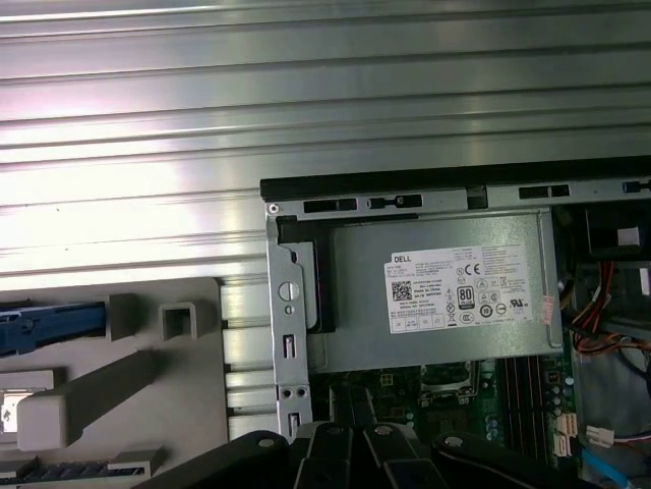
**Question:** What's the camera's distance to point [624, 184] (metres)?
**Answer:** 0.209 m.

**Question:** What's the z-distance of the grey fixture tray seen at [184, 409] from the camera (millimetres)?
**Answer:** 360 mm.

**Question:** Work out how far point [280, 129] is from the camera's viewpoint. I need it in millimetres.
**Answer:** 378 mm.

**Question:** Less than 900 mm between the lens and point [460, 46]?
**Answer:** Yes.

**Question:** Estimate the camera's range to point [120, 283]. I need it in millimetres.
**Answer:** 364 mm.

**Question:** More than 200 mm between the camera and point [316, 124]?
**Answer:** Yes.

